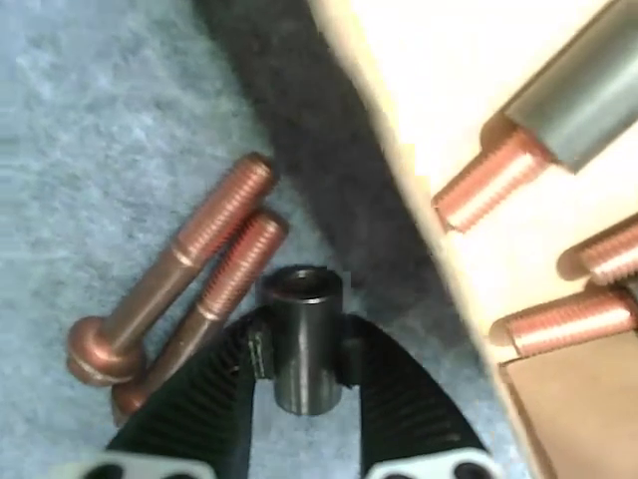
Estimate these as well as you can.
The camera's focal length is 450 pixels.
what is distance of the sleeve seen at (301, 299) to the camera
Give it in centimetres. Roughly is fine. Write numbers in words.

Ten centimetres.

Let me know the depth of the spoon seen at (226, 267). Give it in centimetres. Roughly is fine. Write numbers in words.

No spoon visible.

